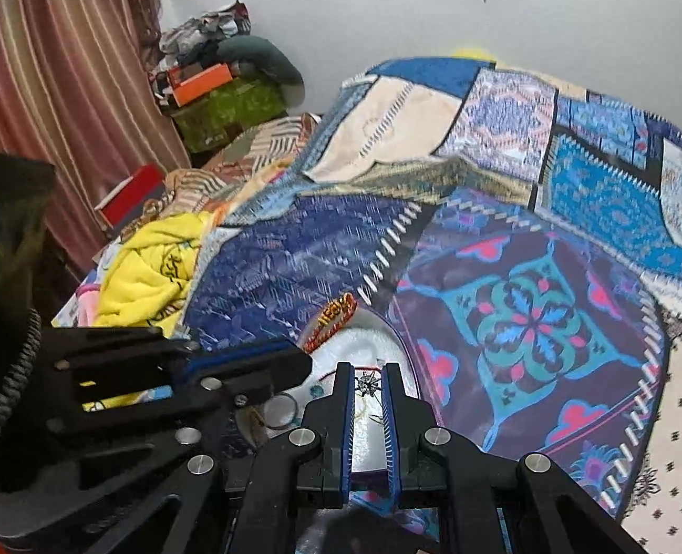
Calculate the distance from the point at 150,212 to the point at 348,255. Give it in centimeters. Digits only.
81.1
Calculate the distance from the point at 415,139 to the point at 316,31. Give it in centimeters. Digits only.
123.4
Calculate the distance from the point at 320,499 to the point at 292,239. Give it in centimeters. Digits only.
22.1
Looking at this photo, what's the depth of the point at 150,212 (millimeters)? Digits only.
807
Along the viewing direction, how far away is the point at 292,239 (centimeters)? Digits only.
26.5
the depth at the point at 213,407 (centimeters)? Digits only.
9.6
